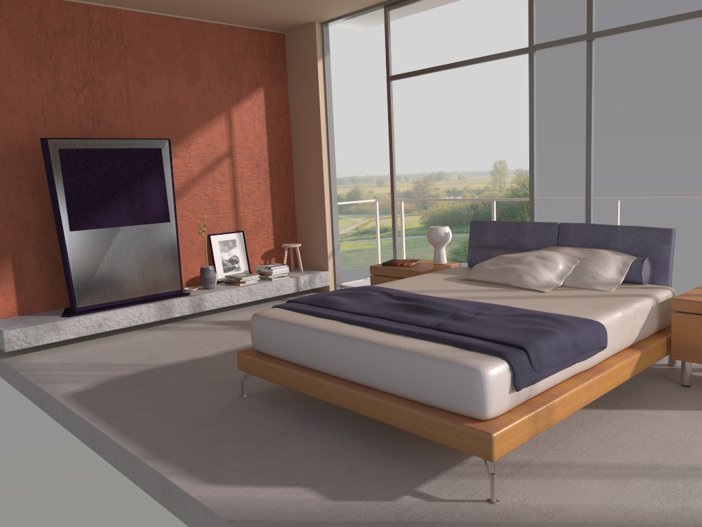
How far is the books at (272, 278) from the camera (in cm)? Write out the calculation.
Edges: (259, 278), (289, 277)
Real size ≈ 34.9 cm
Size in pixels = √((289 - 259)² + (278 - 277)²) = 30 px
Focal length ≈ 610 px
Distance from the camera = focal length × real size / size in pixels = 610 × 34.9 / 30 = 709.6 cm
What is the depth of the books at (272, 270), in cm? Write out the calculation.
Edges: (256, 270), (289, 269)
Real size ≈ 38.9 cm
Size in pixels = √((289 - 256)² + (270 - 269)²) = 33 px
Distance from the camera = focal length × real size / size in pixels = 610 × 38.9 / 33 = 719.1 cm
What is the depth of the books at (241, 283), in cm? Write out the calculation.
Edges: (224, 283), (258, 281)
Real size ≈ 37.8 cm
Size in pixels = √((258 - 224)² + (283 - 281)²) = 34 px
Distance from the camera = focal length × real size / size in pixels = 610 × 37.8 / 34 = 678.2 cm
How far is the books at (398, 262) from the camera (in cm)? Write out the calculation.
Edges: (382, 262), (420, 262)
Real size ≈ 35.7 cm
Size in pixels = 420 - 382 = 38 px
Distance from the camera = focal length × real size / size in pixels = 610 × 35.7 / 38 = 573.1 cm
